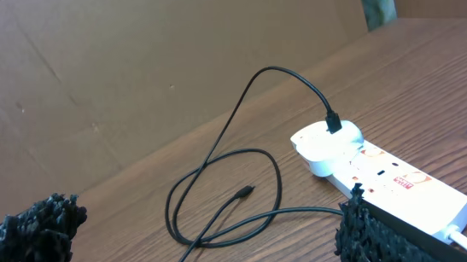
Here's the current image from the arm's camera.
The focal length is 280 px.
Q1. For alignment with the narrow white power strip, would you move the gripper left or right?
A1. right

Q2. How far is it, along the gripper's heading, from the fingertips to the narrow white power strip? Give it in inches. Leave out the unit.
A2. 7.1

